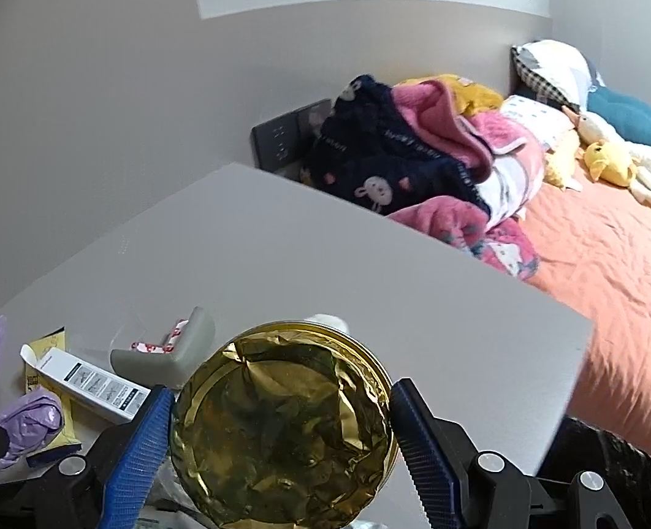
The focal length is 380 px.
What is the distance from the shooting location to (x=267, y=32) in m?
0.47

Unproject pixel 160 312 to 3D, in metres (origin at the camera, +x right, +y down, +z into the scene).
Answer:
(-0.145, 0.041, 0.308)

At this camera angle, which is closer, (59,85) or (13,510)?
(13,510)

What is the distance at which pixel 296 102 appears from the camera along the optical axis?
56.9 cm

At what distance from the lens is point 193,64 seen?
40.7 cm

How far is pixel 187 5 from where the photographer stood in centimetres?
35.9

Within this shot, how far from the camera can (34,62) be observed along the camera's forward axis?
10.05 inches

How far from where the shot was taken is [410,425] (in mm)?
92

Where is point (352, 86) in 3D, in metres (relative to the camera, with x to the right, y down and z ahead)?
(0.045, -0.268, 0.521)

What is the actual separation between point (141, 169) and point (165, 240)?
109mm

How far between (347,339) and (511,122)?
89.1 centimetres

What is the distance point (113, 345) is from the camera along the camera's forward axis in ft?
0.92

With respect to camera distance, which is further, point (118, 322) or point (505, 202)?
point (505, 202)

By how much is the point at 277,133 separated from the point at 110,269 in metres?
0.33

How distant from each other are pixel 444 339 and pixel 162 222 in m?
0.34

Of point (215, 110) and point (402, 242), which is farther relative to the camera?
point (215, 110)

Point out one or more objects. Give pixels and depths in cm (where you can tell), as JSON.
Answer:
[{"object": "counter", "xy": [344, 262], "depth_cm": 34.2}, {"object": "carton", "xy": [86, 384], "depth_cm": 21.0}, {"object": "corner guard", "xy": [172, 353], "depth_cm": 23.2}, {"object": "bed", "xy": [650, 311]}]

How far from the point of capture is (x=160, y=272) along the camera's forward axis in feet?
1.14
